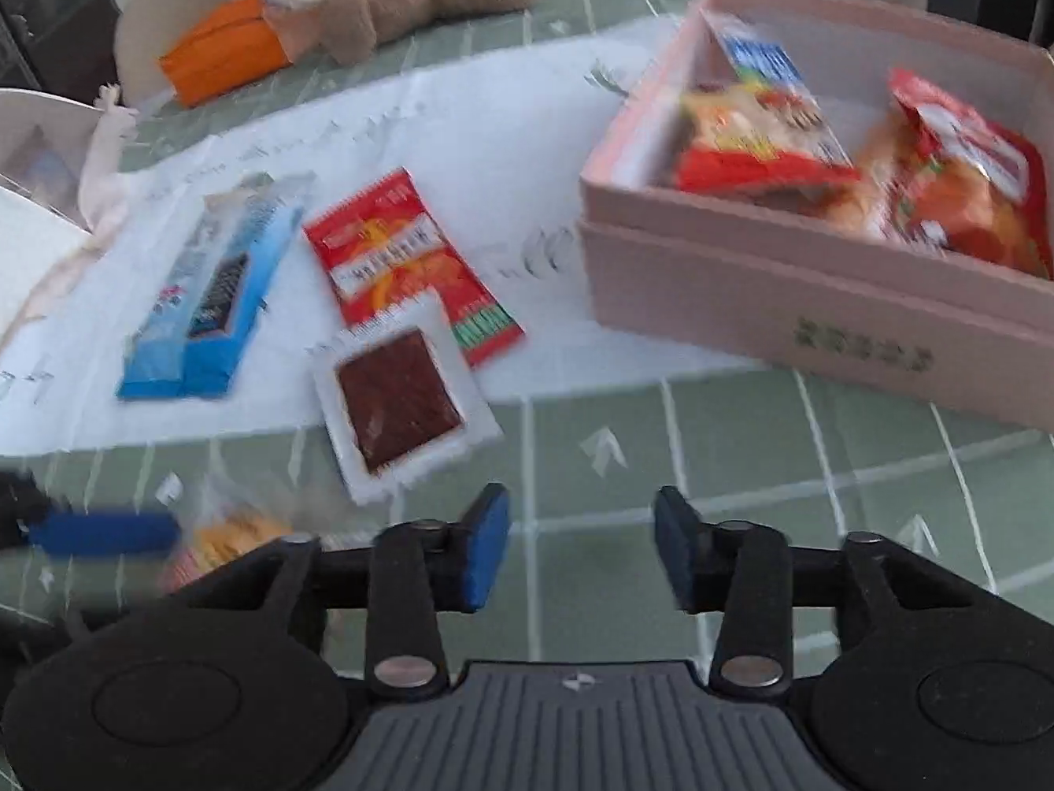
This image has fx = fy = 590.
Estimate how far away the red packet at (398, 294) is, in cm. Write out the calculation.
Physical span ≈ 5.4 cm
Opposite edges: (355, 327), (457, 251)
Span in the image = sqrt((457 - 355)^2 + (327 - 251)^2) = 127 px
Distance from the camera = focal length * physical span / span in the image = 590 * 5.4 / 127 = 25.1 cm
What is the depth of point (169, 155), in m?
0.41
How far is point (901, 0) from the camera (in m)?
1.94
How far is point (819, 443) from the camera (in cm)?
18.0
